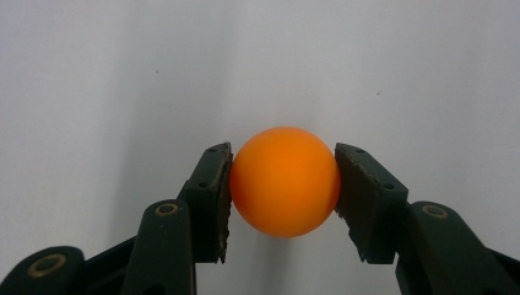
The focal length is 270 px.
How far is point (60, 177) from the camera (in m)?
0.16
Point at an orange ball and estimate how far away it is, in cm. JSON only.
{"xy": [283, 177], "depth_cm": 7.5}
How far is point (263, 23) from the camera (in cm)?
15.4
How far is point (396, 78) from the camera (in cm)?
14.8
